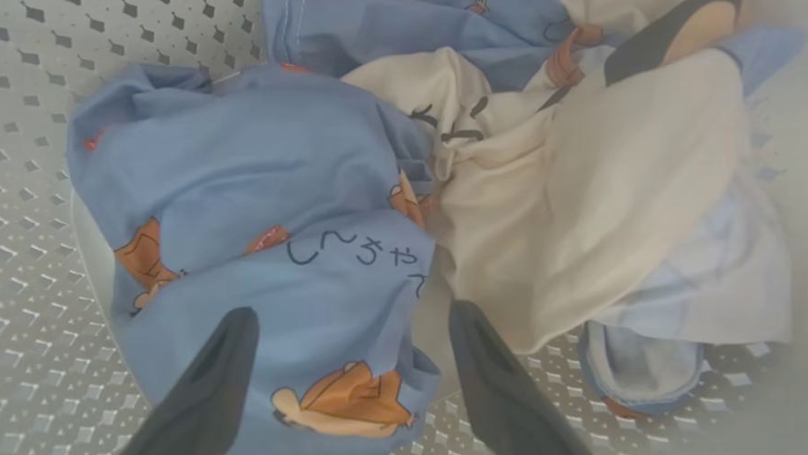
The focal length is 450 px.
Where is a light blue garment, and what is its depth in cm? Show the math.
Pixel: (336, 28)
Opposite edges: (267, 55), (567, 15)
Size in the image = √((567 − 267)² + (55 − 15)²) = 303 px
Real size ≈ 12.1 cm
Depth = focal length × real size ÷ size in the image = 450 × 12.1 ÷ 303 = 18.0 cm
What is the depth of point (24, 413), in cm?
14.0
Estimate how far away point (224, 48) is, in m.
0.188
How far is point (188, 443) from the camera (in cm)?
7.2
